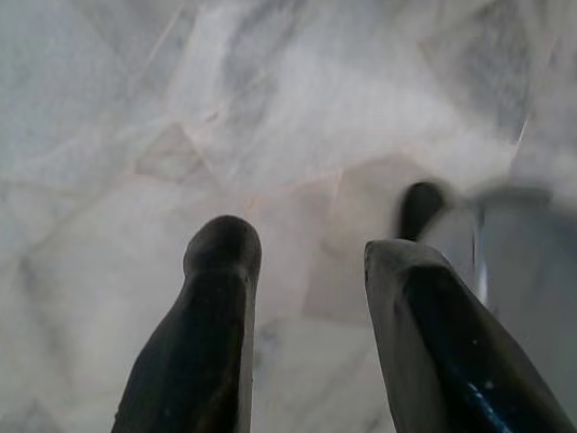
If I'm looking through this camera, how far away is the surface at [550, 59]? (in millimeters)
577 millimeters

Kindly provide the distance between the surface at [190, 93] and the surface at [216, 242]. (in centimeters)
56.2 centimeters

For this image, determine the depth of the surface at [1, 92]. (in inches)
24.7 inches

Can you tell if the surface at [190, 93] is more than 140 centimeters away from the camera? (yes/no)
No

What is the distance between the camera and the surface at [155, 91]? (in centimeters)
60.9 centimeters

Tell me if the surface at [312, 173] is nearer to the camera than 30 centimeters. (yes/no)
No

